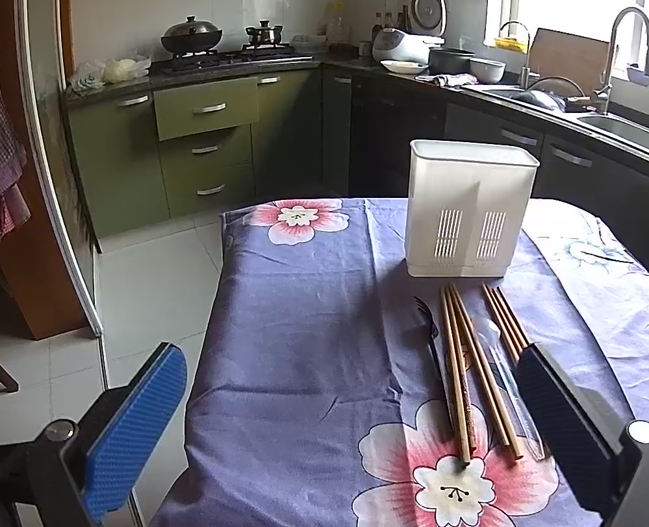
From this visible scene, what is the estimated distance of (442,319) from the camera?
0.431m

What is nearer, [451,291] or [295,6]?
[451,291]

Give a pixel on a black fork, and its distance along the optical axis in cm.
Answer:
[432, 335], 41.0 cm

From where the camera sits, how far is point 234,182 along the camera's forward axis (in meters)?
2.036

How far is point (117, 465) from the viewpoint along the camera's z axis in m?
0.076

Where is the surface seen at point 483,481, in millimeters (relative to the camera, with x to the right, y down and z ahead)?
(123, 178, 269)

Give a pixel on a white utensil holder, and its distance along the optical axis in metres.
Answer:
[471, 208], 0.434 metres

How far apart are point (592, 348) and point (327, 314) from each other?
30.9cm

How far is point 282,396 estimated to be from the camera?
1.151 ft

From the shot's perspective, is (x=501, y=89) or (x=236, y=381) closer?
(x=236, y=381)

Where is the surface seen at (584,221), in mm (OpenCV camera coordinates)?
(474, -70, 618)

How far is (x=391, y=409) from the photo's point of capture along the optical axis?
0.336m

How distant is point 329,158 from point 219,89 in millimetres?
737

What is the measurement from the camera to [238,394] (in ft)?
1.155

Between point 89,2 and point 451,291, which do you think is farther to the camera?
point 89,2

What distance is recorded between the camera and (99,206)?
1735 millimetres

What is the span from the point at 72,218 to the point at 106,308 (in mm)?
405

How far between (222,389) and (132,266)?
64.97 inches

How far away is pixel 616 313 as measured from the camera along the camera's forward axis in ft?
1.363
